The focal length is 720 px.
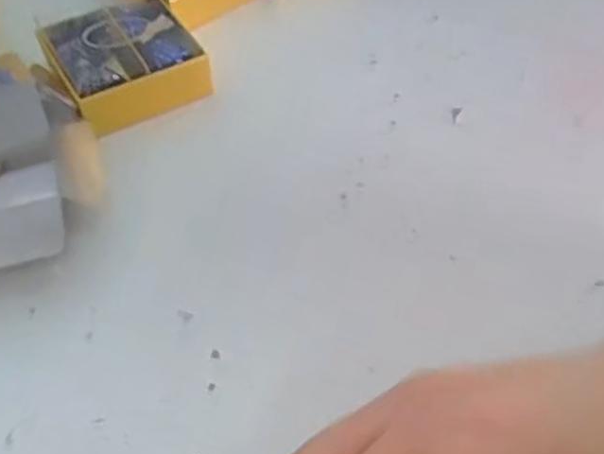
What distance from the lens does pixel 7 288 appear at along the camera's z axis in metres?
0.403

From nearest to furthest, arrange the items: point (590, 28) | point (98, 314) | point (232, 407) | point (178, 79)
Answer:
point (232, 407) < point (98, 314) < point (178, 79) < point (590, 28)

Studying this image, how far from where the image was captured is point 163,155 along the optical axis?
1.492ft

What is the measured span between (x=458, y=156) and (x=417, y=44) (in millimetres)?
114

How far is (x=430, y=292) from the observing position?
0.392m

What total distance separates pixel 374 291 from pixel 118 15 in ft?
0.869

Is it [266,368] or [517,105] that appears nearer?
[266,368]

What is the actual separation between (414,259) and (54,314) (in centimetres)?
19.7

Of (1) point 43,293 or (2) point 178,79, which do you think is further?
(2) point 178,79

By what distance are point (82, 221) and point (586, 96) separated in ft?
1.118

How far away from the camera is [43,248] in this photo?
385 millimetres

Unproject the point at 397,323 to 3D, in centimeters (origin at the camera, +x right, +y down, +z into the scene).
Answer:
(5.1, 5.2, 38.0)

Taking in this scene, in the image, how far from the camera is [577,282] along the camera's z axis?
1.283 feet

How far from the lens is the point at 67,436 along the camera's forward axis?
1.148 ft

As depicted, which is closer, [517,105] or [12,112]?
[12,112]

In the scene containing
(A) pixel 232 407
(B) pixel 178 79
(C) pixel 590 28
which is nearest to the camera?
(A) pixel 232 407

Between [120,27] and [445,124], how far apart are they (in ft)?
0.746

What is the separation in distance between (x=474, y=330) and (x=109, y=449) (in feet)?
0.622

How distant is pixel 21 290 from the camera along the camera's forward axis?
0.402 m

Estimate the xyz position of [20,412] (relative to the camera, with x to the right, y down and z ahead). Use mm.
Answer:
(-134, 89, 359)

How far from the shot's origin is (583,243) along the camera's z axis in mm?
406

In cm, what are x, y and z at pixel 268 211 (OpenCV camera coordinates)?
(-1.9, -0.9, 43.3)

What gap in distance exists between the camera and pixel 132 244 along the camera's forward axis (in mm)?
416
